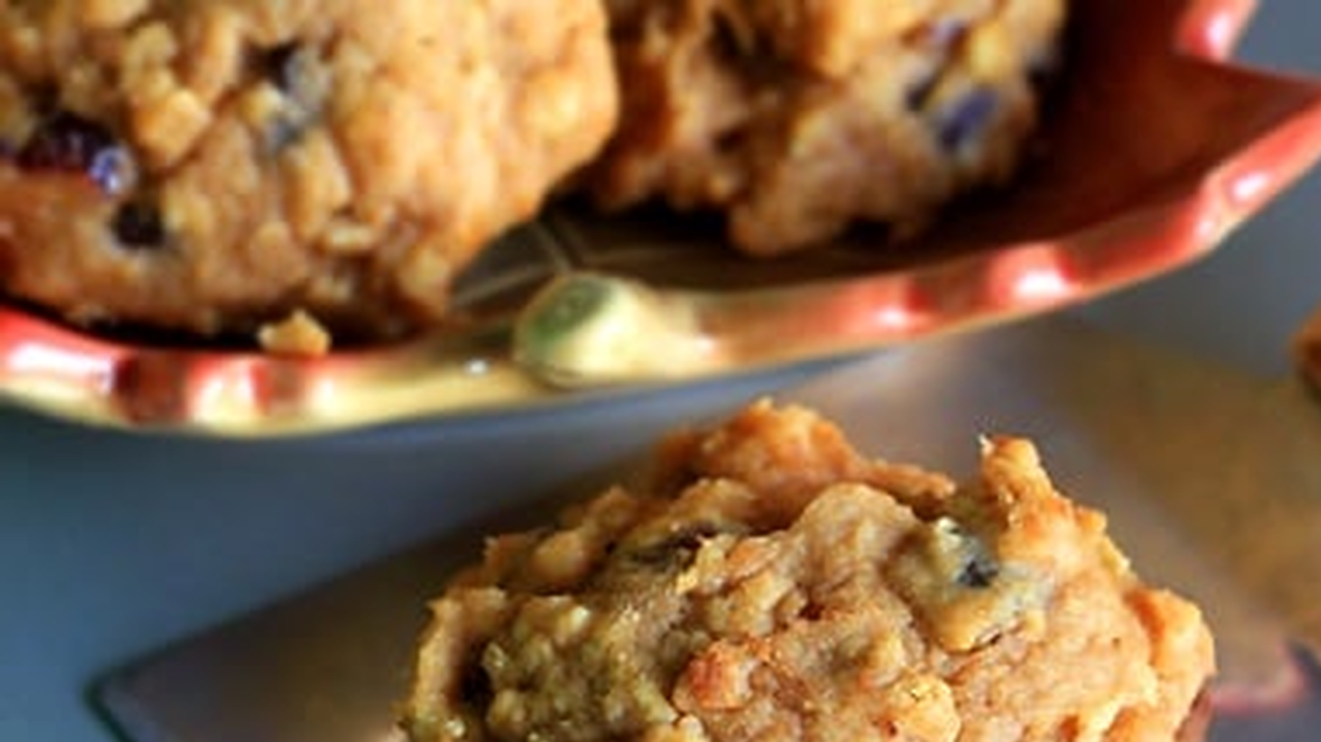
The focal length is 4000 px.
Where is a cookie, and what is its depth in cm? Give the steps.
Location: (806, 702)
Edges: (403, 709), (1201, 688)
Size in the image = √((1201 − 403)² + (709 − 688)²) = 798 px
Actual size ≈ 6.3 cm
Depth = focal length × actual size ÷ size in the image = 4000 × 6.3 ÷ 798 = 31.6 cm
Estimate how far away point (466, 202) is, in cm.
33.9
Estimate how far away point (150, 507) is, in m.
0.353
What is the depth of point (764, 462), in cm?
33.2
